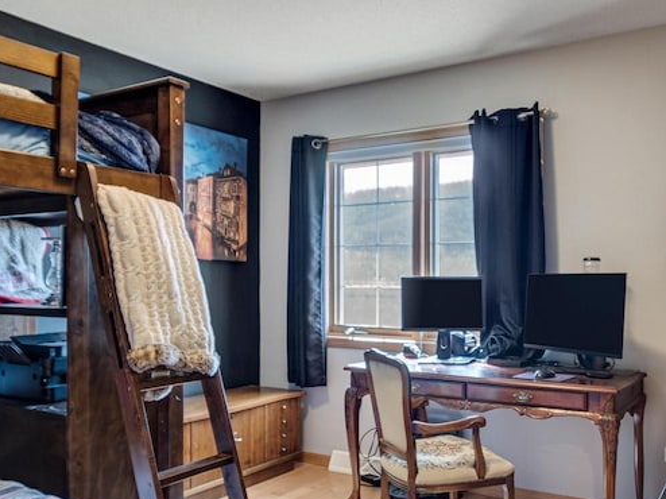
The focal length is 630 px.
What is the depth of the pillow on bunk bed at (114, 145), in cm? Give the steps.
Opposite edges: (78, 121), (159, 162)
Real span: about 30.8 cm
Span in pixels = sqrt((159 - 78)^2 + (162 - 121)^2) = 91 px
Depth = focal length * real span / span in pixels = 630 * 30.8 / 91 = 213.2 cm
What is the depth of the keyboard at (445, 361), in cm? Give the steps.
Opposite edges: (416, 360), (475, 360)
Real span: about 31.9 cm
Span in pixels = 475 - 416 = 59 px
Depth = focal length * real span / span in pixels = 630 * 31.9 / 59 = 340.6 cm
